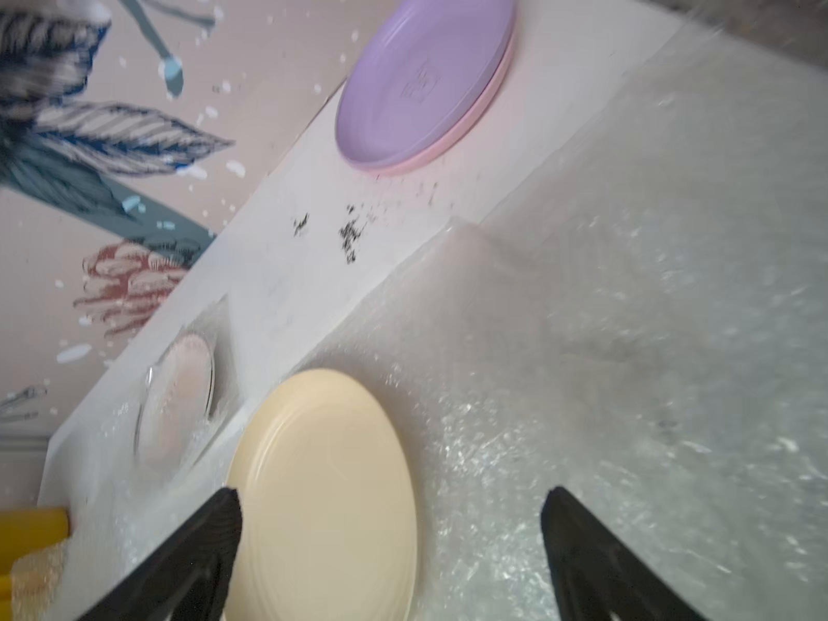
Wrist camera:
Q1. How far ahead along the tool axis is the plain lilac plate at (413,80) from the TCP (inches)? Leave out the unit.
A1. 13.5

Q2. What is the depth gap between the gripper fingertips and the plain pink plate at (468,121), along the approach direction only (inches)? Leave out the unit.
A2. 10.1

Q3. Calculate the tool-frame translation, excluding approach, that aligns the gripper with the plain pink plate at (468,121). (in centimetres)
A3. 6.1 right, then 8.7 up

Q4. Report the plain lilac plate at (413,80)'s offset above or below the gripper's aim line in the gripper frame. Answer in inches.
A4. 4.8 up

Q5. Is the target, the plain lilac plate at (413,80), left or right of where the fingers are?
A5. right

